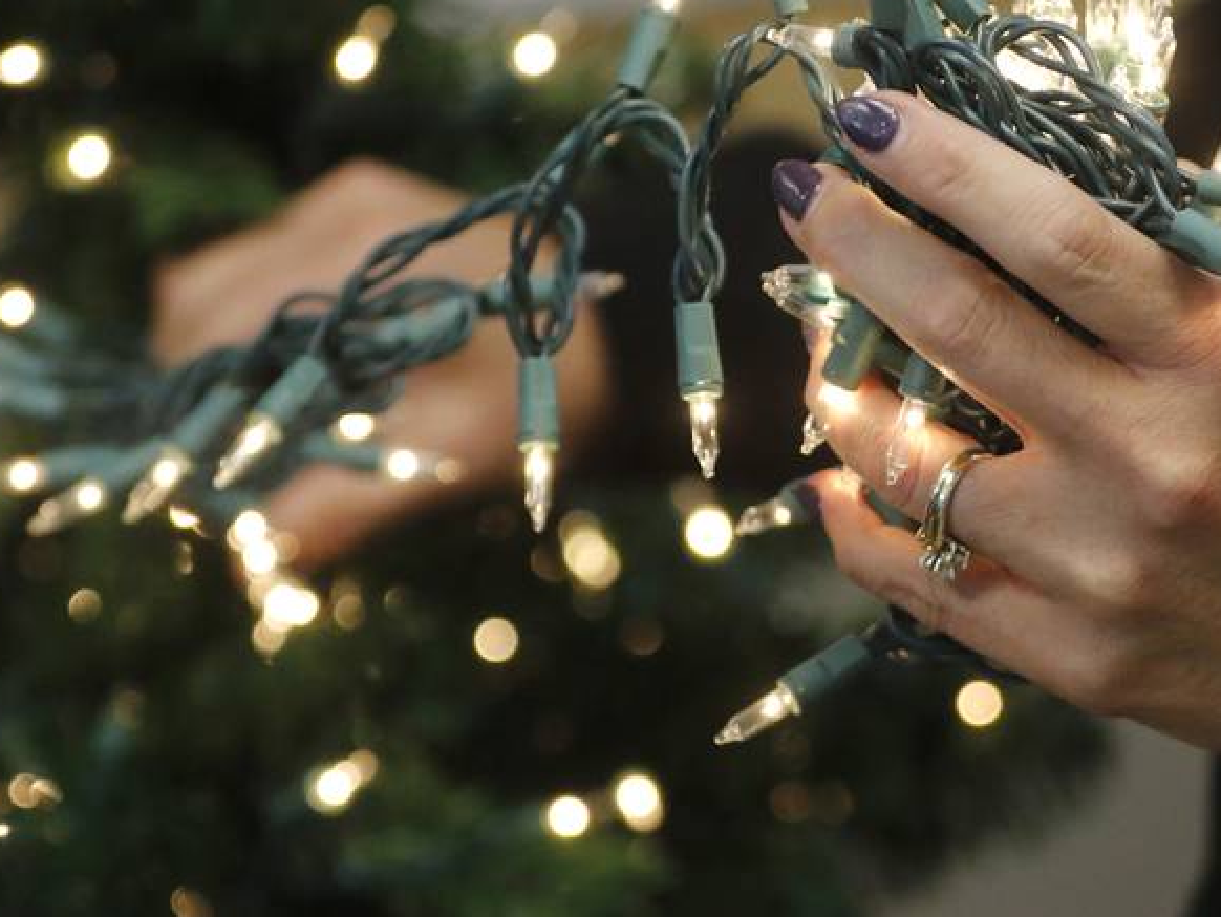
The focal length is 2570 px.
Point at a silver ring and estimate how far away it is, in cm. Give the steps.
Location: (938, 517)
Edges: (936, 578), (959, 452)
Span in the image = √((959 − 936)² + (578 − 452)²) = 128 px
Real span ≈ 2.0 cm
Distance from the camera = focal length × real span / span in the image = 2570 × 2.0 / 128 = 40.2 cm
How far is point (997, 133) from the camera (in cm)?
37.3
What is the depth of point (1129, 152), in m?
0.377
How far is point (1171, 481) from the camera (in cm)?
38.3
